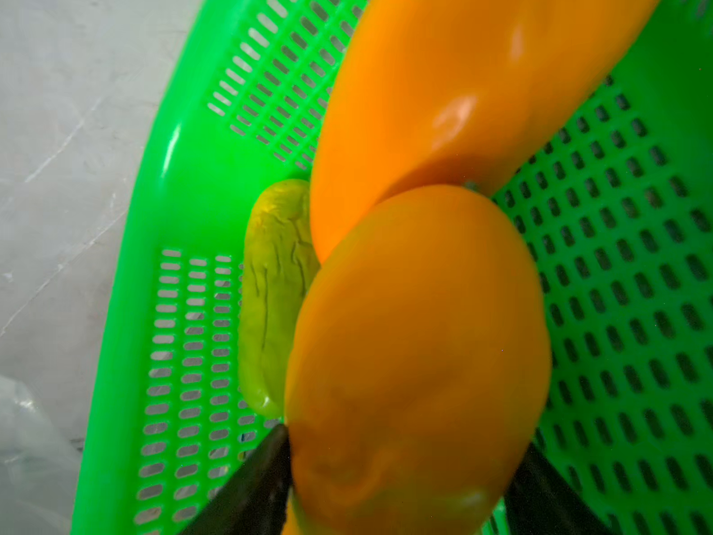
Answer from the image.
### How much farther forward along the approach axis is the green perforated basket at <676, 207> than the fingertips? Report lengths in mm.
30 millimetres.

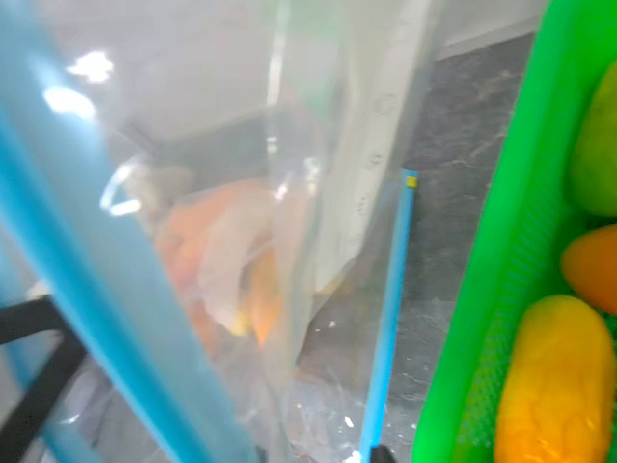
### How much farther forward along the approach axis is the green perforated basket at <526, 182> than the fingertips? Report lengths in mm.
127 millimetres.

